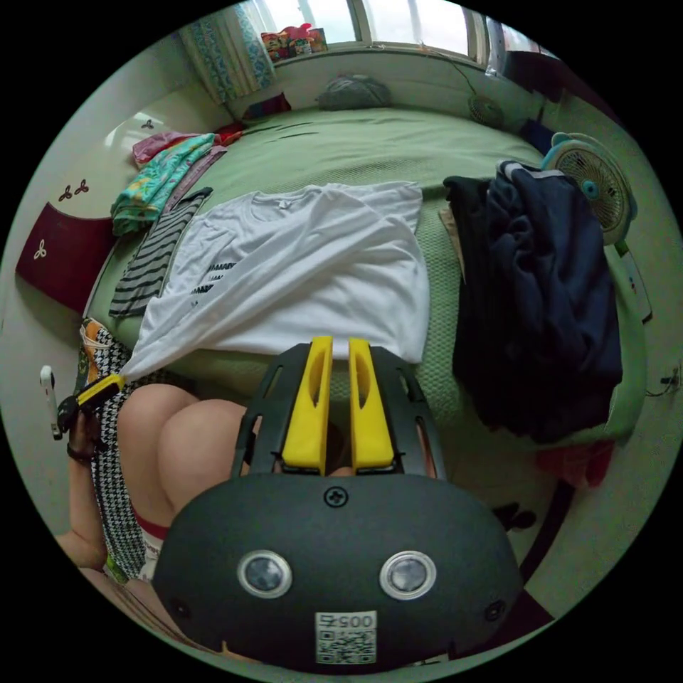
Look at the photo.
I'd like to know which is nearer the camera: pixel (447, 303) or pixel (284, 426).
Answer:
Pixel (284, 426), by the look of it.
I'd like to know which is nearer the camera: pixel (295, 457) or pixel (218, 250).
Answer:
Pixel (295, 457), by the look of it.
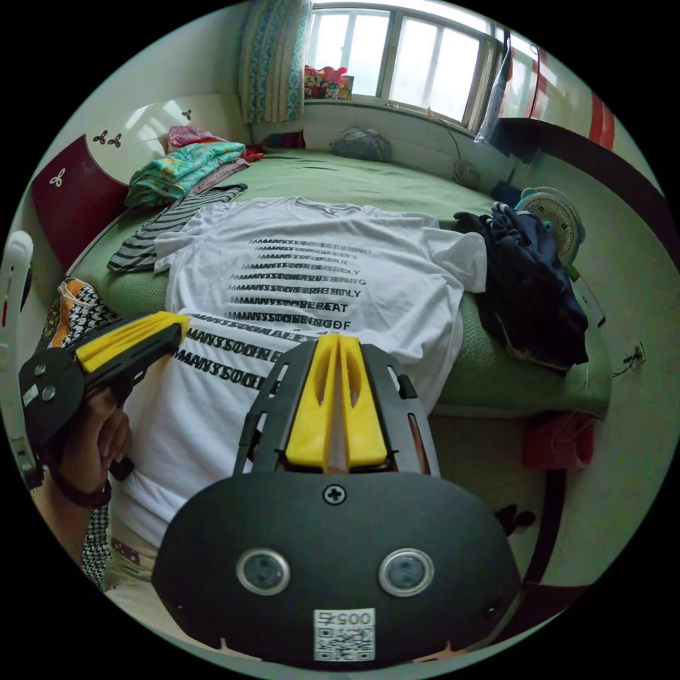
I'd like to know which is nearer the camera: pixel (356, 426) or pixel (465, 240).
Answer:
Pixel (356, 426), by the look of it.
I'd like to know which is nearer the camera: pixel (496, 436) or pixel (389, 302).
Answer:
Pixel (389, 302), by the look of it.
